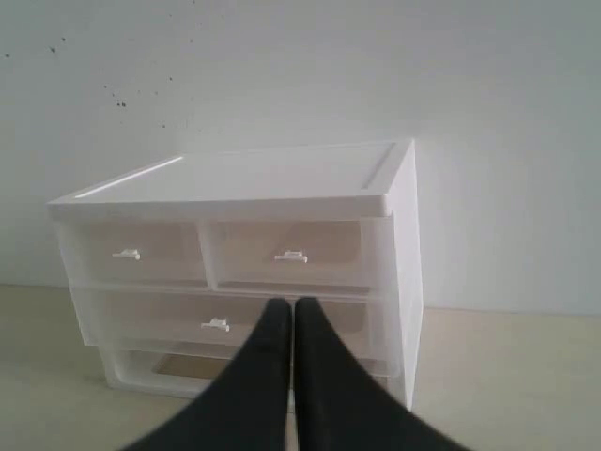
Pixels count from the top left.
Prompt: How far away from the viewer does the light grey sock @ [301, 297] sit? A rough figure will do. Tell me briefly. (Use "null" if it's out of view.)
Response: null

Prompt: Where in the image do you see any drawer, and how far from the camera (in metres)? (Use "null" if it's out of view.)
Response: [131, 251], 0.47 m

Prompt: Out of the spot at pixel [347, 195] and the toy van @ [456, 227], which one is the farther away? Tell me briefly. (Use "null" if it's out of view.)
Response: null

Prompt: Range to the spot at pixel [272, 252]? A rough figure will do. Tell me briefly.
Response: Maybe 0.42 m.

